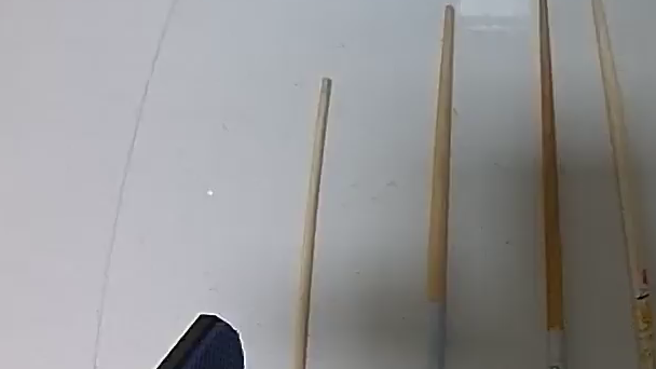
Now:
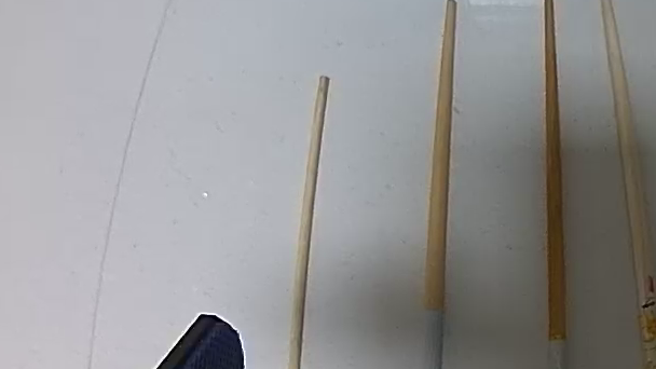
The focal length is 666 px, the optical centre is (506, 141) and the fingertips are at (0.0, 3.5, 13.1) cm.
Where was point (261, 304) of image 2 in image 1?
[266, 299]
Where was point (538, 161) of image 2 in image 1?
[535, 160]
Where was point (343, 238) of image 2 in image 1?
[347, 234]
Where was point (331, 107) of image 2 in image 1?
[334, 108]
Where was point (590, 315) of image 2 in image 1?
[587, 307]
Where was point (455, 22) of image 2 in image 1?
[454, 27]
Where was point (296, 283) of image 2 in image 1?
[301, 277]
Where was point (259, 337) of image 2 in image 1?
[263, 332]
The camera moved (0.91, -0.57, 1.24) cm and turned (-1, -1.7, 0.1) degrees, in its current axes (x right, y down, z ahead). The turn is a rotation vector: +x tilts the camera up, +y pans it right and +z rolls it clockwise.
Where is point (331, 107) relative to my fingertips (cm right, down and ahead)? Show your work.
In image 1: (334, 108)
Lens distortion: small
Without the rotation = (334, 108) rotated by (1, 1.7, -0.1) degrees = (355, 97)
Parallax in x = 355 - 331 = 24 px
Pixels from centre = 355 - 506 = -151 px
Depth = (focal length · move right - pixels from centre · move ahead) / parallax = (666 · 0.91 - (-151) · 1.24) / 24 = (606.06 - (-187.24)) / 24 = 793.3 / 24 = 33.1 cm
Right of the camera ≈ -8.9 cm
Down from the camera ≈ -1.7 cm
Offset = (right, down, depth) - fingertips = (-8.9, -1.7, 33.1) - (0.0, 3.5, 13.1) = (-8.9, -5.2, 20.0) cm
Between the fingers? no
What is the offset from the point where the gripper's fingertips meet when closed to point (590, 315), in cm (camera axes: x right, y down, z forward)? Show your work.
In image 1: (587, 307)
Lens distortion: small
Without the rotation = (587, 307) rotated by (1, 1.7, -0.1) degrees = (607, 295)
Parallax in y = 295 - 315 = -20 px
Pixels from centre = 295 - 141 = 154 px
Depth = (focal length · move down - pixels from centre · move ahead) / parallax = (666 · (-0.57) - 154 · 1.24) / (-20) = (-379.62 - 190.96) / (-20) = -570.58 / (-20) = 28.5 cm
Right of the camera ≈ 3.7 cm
Down from the camera ≈ 7.7 cm
Offset = (right, down, depth) - fingertips = (3.7, 7.7, 28.5) - (0.0, 3.5, 13.1) = (3.7, 4.2, 15.4) cm
Between the fingers? no
